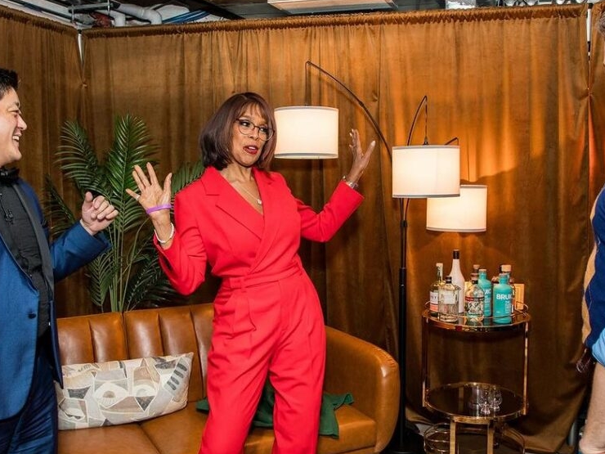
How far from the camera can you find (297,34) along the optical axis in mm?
3828

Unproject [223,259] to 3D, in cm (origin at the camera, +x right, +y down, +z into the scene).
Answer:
(-30, 13, 251)

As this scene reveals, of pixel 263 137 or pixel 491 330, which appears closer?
pixel 263 137

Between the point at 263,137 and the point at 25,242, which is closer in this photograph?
the point at 25,242

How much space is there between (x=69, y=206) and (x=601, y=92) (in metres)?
3.11

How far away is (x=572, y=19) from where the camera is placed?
3.39 metres

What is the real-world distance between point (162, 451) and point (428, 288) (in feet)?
6.05

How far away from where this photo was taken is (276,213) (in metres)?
2.60

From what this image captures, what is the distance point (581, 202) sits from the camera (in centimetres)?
344

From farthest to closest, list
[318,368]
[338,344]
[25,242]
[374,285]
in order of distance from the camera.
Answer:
[374,285] → [338,344] → [318,368] → [25,242]

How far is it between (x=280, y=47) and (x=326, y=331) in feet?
5.62

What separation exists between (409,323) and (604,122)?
1.52 m

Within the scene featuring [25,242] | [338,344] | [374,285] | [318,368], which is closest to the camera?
[25,242]

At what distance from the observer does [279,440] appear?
2.51m

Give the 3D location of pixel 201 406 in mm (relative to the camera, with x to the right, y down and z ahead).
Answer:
(-436, 775, 2842)

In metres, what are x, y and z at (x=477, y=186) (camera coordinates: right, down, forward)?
(0.87, -0.20, 3.22)

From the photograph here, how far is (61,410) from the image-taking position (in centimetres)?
266

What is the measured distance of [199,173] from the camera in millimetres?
3502

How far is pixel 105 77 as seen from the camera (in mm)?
4106

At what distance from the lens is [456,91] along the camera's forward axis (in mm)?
3618

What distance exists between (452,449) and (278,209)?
1.45 m

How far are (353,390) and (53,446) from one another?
52.1 inches

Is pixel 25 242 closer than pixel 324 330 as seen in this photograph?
Yes
